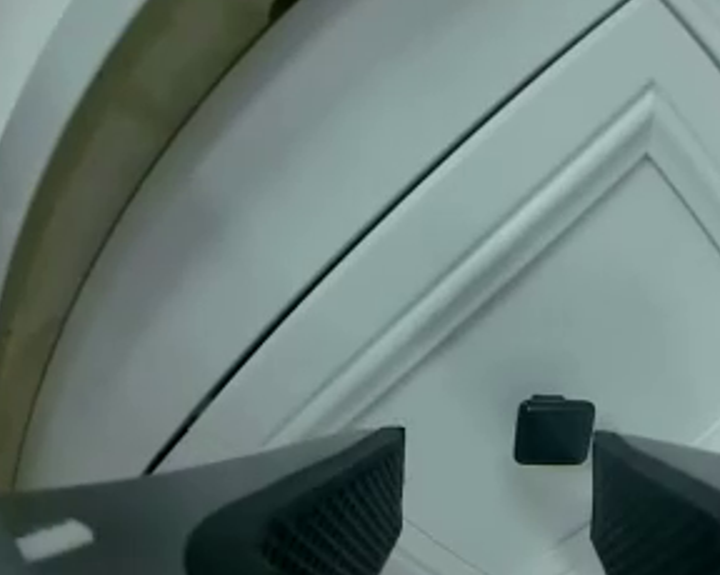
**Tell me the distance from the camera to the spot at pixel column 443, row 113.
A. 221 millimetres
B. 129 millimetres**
B

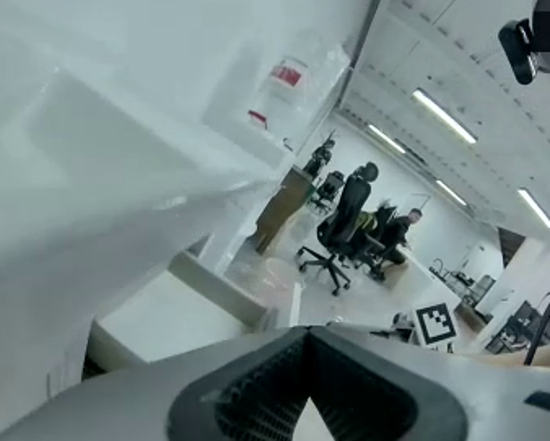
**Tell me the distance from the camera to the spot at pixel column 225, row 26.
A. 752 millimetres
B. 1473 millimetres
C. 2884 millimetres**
A

